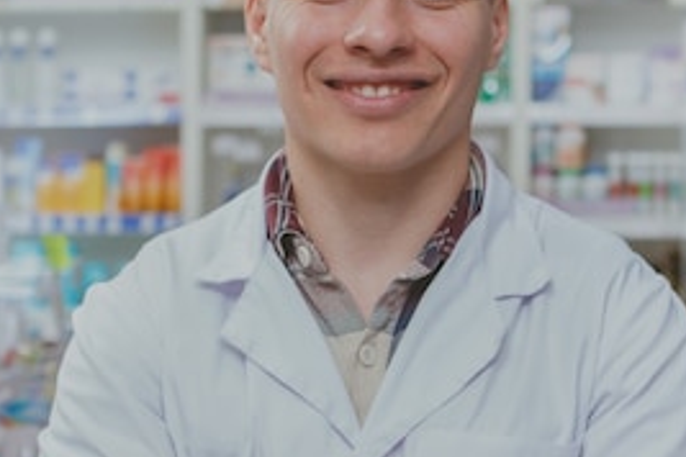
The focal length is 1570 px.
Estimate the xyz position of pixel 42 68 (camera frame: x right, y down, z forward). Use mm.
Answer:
(-1177, -627, 6198)

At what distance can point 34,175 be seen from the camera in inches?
244

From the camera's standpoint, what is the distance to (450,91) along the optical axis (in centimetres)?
146

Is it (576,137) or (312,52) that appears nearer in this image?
(312,52)

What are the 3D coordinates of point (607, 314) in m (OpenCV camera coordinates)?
(0.26, 0.08, 1.52)

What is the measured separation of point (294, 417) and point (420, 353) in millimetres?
133

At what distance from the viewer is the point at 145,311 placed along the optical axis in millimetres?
1545

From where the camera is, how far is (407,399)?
1454 millimetres

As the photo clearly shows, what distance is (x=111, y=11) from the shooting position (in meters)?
6.27

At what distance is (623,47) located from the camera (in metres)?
6.26

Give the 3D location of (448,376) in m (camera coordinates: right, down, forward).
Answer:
(0.10, 0.14, 1.47)

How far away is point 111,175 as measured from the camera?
6098 mm

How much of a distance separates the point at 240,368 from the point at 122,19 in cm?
520

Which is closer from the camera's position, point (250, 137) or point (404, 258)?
point (404, 258)

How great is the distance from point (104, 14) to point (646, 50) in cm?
219

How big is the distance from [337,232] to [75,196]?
4.68 metres

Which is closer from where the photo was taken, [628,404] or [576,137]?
[628,404]

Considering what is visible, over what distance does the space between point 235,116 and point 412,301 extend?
14.8ft

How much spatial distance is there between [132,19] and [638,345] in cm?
526

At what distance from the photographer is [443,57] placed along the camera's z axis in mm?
1458

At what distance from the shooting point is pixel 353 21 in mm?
1458
